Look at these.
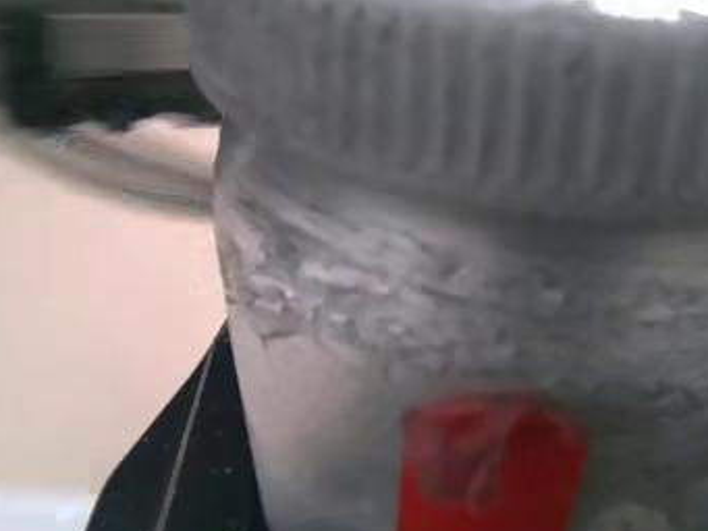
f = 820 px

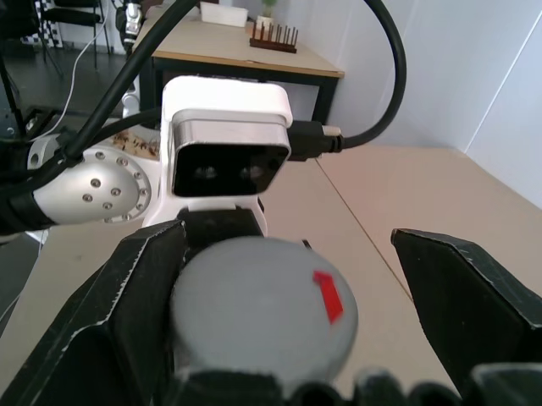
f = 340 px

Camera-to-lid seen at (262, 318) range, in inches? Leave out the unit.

3.2

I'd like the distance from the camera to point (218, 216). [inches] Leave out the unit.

5.9

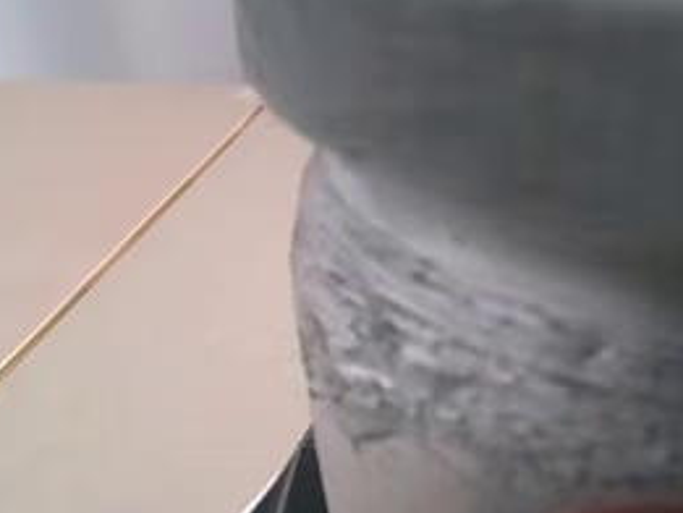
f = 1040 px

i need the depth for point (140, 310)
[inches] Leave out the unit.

16.9

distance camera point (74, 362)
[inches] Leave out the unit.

15.5

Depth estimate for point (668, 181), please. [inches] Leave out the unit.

2.0

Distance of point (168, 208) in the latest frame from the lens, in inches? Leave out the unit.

20.2

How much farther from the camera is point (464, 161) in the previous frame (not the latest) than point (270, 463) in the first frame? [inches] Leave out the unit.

28.1

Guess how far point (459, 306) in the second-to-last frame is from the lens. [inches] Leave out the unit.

2.8

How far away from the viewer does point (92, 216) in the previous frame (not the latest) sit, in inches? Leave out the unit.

8.5

